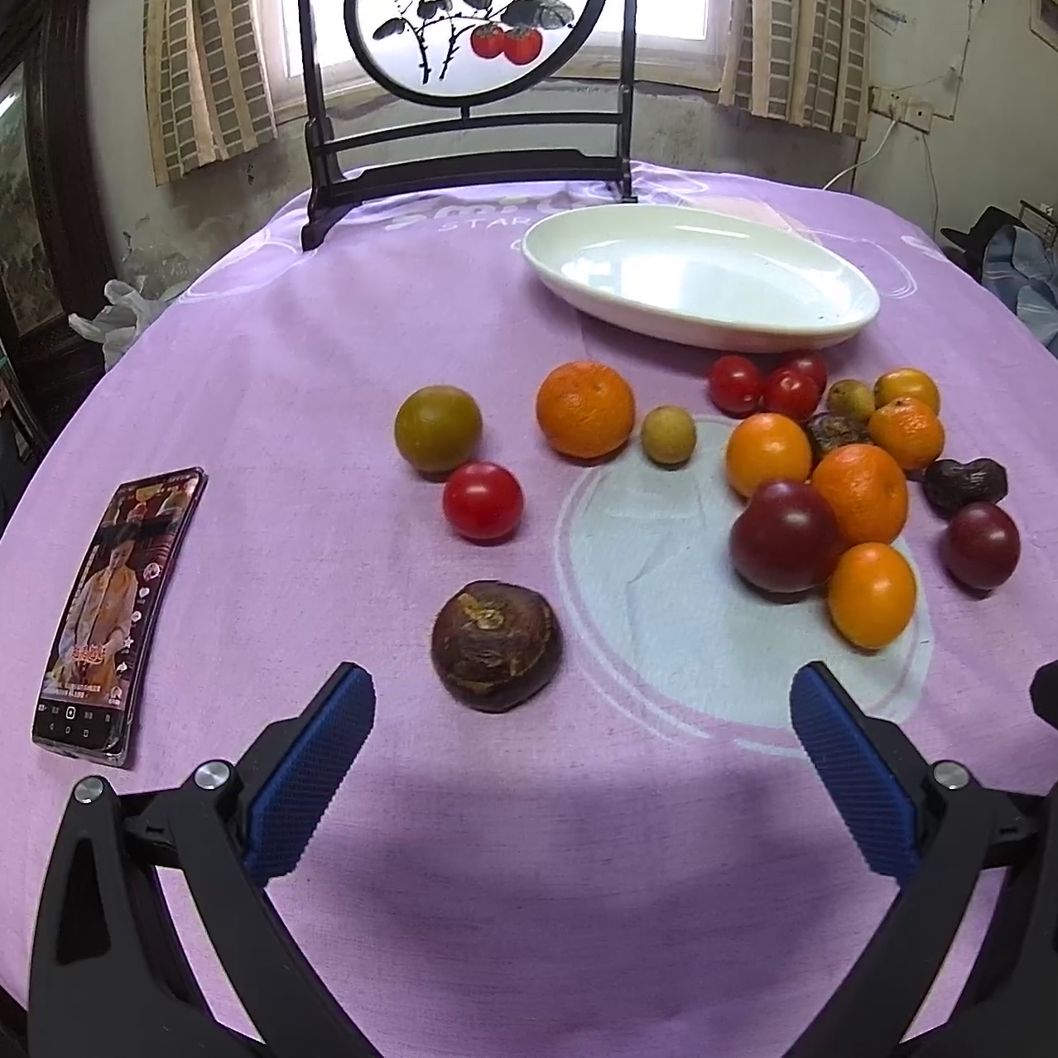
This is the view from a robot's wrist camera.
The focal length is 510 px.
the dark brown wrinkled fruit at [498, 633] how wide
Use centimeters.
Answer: Roughly 4cm.
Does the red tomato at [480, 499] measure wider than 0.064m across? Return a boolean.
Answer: false
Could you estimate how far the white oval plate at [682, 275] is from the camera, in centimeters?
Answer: About 34cm.
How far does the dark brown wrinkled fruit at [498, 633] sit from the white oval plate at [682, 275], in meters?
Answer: approx 0.31m
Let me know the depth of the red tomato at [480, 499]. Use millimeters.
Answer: 182mm or so.
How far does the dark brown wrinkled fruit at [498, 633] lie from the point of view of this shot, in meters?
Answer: The camera is 0.15m from the dark brown wrinkled fruit at [498, 633].
